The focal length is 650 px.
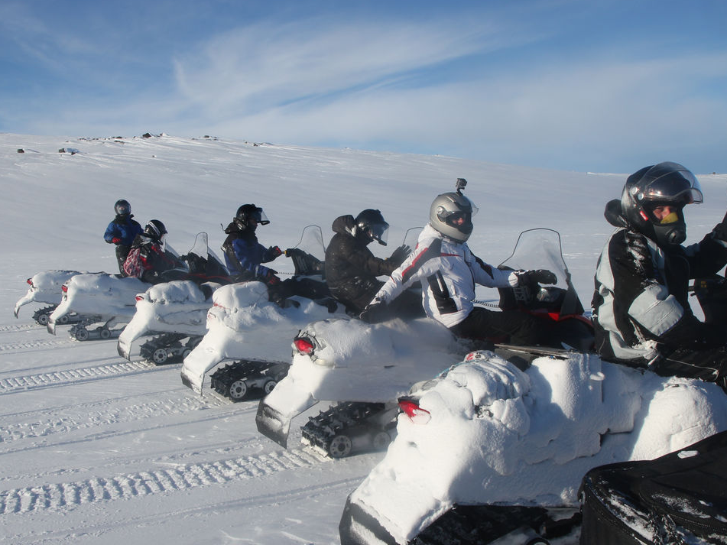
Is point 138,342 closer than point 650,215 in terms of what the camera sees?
No

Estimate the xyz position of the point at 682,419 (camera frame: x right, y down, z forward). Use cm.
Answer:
(132, 61, 274)

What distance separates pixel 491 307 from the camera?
895 cm

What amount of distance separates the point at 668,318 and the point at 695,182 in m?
0.84

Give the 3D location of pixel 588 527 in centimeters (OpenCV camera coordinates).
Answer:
(73, 84, 216)

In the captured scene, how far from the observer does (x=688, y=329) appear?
2.99m

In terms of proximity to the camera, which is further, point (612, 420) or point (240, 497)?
point (240, 497)

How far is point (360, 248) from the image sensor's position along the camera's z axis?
5631 mm

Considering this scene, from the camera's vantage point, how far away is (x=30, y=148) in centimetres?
4097

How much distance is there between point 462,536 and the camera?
2.42 meters

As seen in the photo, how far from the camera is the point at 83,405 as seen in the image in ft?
17.2

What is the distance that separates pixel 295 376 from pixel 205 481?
0.87 meters

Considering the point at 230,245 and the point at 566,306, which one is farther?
the point at 230,245

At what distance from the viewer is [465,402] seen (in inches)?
103

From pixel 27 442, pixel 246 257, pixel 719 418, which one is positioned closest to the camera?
pixel 719 418

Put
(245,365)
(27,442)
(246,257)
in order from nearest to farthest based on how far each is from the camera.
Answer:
(27,442) < (245,365) < (246,257)

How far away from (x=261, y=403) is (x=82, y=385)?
2.45 meters

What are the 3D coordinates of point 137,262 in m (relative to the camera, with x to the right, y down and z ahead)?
(-2.94, -0.13, 8.43)

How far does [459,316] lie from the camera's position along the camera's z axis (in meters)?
4.37

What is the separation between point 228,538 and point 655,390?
2.05 metres

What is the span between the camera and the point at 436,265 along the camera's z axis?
173 inches

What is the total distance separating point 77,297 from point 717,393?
7.18 m

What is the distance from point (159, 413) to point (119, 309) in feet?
11.8
